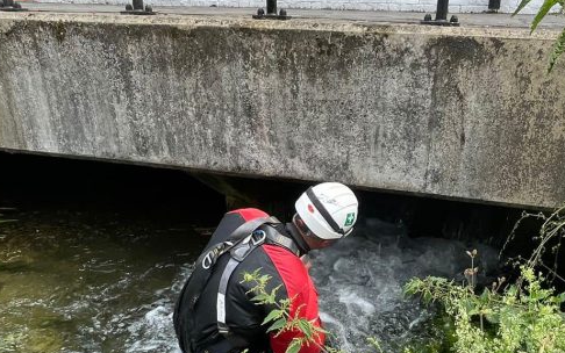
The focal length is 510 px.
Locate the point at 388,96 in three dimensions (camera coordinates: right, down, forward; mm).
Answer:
(698, -493, 3335)

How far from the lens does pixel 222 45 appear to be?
3.71 meters

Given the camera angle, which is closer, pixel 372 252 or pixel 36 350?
pixel 36 350

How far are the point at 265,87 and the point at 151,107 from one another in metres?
0.91

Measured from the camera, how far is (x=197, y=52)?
3782mm

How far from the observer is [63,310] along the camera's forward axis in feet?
14.1

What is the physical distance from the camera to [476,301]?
7.91 ft

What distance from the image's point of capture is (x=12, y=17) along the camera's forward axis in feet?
14.2

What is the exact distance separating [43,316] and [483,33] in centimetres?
383

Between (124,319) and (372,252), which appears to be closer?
(124,319)

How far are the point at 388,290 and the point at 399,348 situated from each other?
34.4 inches

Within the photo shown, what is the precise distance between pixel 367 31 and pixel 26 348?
3273mm

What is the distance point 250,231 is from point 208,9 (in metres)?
2.90

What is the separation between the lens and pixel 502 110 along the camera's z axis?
3.06 meters

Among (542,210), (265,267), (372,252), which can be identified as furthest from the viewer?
(372,252)

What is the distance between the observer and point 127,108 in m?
4.09

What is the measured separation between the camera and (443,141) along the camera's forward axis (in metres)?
3.24

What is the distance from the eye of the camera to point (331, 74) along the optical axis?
3457mm

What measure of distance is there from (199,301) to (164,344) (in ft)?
3.39

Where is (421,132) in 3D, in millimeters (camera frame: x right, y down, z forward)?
(909, -270, 3294)

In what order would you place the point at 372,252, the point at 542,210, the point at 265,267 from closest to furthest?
the point at 265,267 < the point at 542,210 < the point at 372,252

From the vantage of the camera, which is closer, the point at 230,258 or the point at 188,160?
the point at 230,258

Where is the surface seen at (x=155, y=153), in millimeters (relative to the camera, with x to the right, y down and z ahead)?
(-930, -138, 4125)
